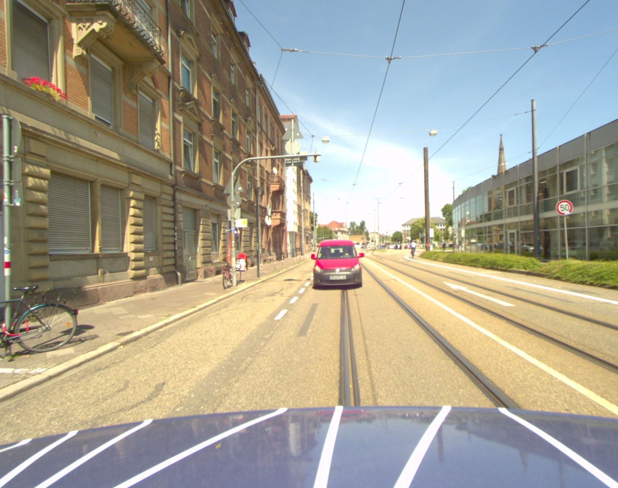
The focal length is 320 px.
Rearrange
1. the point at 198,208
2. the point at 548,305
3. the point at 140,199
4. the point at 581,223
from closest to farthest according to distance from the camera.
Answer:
the point at 548,305
the point at 140,199
the point at 198,208
the point at 581,223

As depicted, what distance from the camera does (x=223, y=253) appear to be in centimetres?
1833

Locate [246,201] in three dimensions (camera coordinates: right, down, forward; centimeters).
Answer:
(-423, -295, 2295)

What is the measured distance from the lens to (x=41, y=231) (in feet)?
25.0

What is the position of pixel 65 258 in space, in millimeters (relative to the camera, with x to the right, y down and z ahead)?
(-6071, 367, 8675)

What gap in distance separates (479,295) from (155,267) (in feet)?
36.8

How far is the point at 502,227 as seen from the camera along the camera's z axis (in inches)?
1063

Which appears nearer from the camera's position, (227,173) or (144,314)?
(144,314)

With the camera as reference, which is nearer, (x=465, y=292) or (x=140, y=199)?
(x=465, y=292)

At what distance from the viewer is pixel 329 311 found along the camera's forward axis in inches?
313

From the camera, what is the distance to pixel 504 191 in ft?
79.5

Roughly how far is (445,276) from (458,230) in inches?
1059

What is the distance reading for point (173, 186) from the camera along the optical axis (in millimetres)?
13067

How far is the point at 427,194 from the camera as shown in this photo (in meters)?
35.7

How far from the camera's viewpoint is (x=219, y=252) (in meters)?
18.3

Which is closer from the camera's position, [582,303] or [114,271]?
[582,303]

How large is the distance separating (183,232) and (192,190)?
202 centimetres

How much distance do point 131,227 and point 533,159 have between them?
2290cm

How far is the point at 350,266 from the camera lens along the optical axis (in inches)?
435

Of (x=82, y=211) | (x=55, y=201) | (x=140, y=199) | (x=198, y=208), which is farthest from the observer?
(x=198, y=208)

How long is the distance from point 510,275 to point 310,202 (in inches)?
2148

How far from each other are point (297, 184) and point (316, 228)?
33.9m

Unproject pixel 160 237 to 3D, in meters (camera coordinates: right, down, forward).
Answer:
(-5.39, -0.23, 12.34)
